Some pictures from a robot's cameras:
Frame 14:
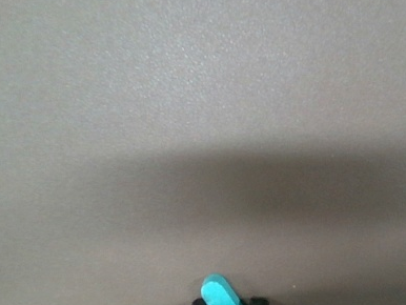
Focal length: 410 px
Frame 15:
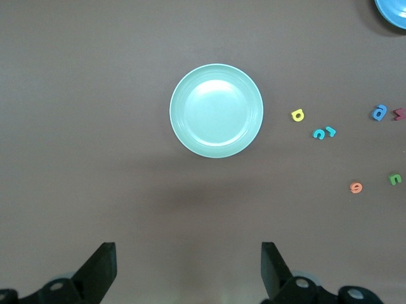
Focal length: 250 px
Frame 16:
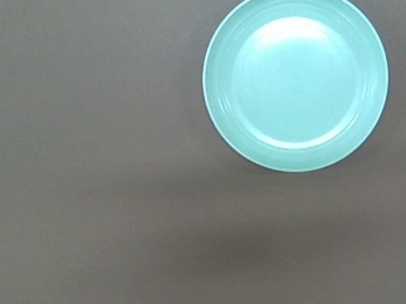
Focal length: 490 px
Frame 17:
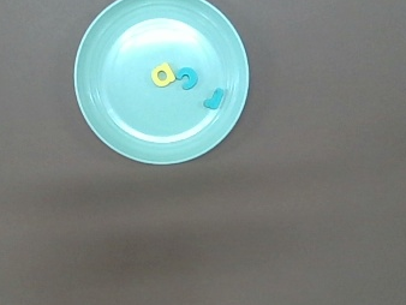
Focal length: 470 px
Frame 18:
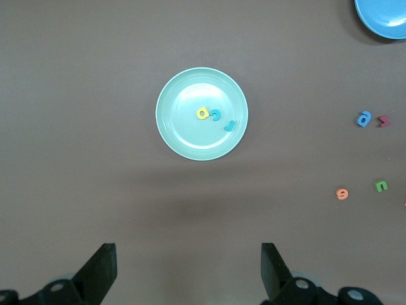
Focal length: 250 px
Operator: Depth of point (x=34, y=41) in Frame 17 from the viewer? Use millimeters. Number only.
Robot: 528
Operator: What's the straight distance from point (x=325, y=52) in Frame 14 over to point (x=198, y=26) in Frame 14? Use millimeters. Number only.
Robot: 46
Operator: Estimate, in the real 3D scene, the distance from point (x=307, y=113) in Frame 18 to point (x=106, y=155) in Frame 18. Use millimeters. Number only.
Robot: 467
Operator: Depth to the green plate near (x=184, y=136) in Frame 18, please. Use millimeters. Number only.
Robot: 551
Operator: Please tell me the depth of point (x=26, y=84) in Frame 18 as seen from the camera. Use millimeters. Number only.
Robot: 534
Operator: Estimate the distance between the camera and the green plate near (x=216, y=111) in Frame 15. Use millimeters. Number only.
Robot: 537
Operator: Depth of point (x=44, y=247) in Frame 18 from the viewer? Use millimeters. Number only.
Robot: 599
